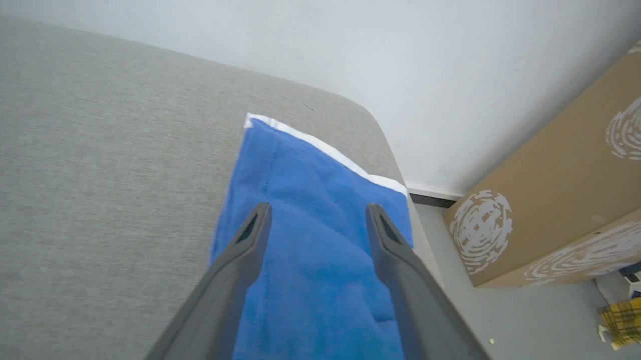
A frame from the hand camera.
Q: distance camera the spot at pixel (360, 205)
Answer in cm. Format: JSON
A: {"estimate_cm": 19.0}
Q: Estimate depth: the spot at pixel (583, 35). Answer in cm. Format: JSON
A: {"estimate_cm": 43.3}
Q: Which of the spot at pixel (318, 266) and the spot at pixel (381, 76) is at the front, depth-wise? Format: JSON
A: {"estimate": "spot at pixel (318, 266)"}
